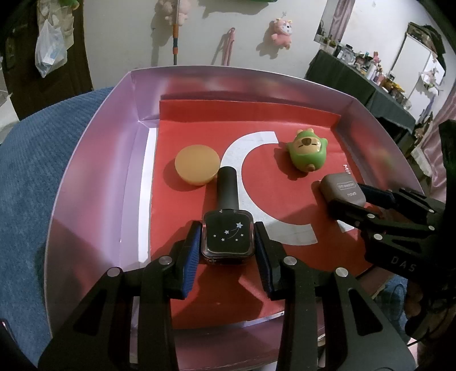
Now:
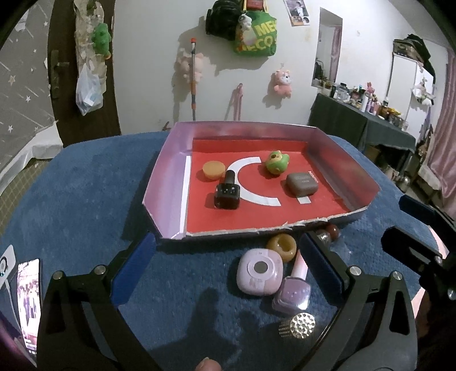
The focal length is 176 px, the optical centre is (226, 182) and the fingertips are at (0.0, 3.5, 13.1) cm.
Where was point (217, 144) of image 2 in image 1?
[203, 106]
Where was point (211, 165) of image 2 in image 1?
[191, 152]
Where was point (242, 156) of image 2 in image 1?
[246, 130]
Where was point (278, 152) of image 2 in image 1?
[313, 134]
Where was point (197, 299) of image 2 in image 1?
out of view
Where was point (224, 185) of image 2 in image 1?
[220, 219]
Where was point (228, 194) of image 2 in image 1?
[232, 250]
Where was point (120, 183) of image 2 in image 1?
[48, 194]
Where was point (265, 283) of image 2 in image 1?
out of view
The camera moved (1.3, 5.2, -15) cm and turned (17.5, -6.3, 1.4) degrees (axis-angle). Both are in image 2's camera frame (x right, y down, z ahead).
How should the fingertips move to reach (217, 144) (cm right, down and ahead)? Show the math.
Match in image 1: (203, 106)
Lens distortion: too large to triangulate
Depth ~ 35.0 cm
Right of the camera ~ -1.9 cm
Down from the camera ~ -7.7 cm
Offset = (right, down, depth) - fingertips = (-1.9, -7.7, 35.0) - (0.0, 3.5, 13.1) = (-1.9, -11.2, 21.9) cm
Between the fingers? no
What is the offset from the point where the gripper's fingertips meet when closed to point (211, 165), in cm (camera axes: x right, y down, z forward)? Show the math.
Match in image 1: (191, 152)
Lens distortion: small
Corrected for the turn = (191, 152) rotated by (-17.5, 6.3, -1.4) degrees = (211, 207)
Shift in y = 207 - 165 = 42 px
Pixels from centre = 207 - 182 = 25 px
Depth = (focal length * move down - pixels from centre * move ahead) / shift = (176 * 5.2 - 25 * (-15)) / 42 = (915.2 - (-375)) / 42 = 1290.2 / 42 = 30.7 cm
Right of the camera = (x - centre x) * depth / focal length = (211 - 226) * 30.7 / 176 = -2.6 cm
Down from the camera = (y - centre y) * depth / focal length = (165 - 182) * 30.7 / 176 = -3.0 cm
Offset = (right, down, depth) - fingertips = (-2.6, -3.0, 30.7) - (0.0, 3.5, 13.1) = (-2.6, -6.5, 17.6) cm
Between the fingers? no
